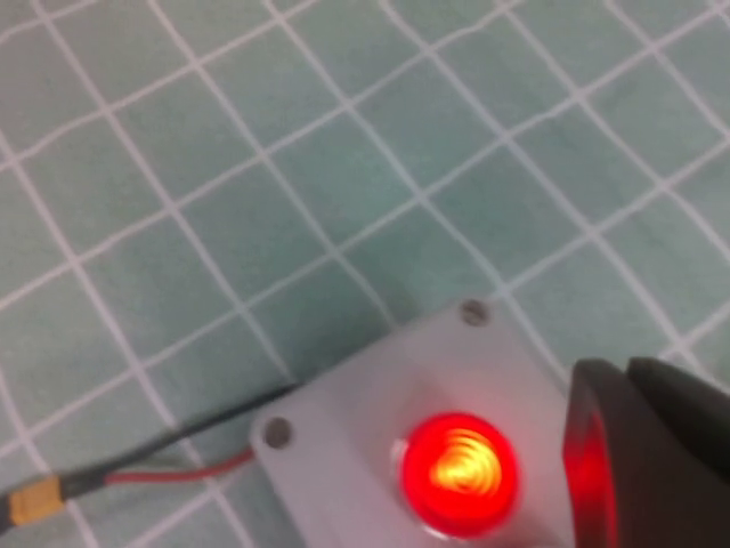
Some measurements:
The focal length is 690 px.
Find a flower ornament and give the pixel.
I can't spot any flower ornament.
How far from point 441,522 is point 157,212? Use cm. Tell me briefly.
About 16.2 cm, straight-line.
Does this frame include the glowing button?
yes
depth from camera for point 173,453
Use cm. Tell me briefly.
About 22.6 cm.
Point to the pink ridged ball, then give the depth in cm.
I don't see the pink ridged ball anywhere in the frame.
